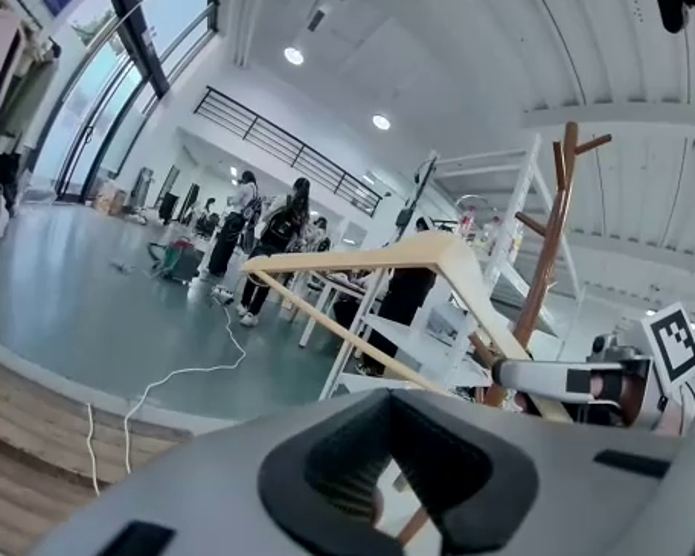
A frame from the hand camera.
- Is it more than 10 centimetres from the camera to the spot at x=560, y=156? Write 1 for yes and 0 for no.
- 1
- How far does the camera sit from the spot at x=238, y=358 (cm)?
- 161.7 centimetres
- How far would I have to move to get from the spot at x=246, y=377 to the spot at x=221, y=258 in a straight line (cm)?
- 232.3 centimetres
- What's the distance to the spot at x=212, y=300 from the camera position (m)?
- 2.428 metres
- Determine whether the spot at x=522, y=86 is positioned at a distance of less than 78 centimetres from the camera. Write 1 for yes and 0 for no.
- 0
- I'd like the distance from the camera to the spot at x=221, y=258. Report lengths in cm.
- 324.5 centimetres
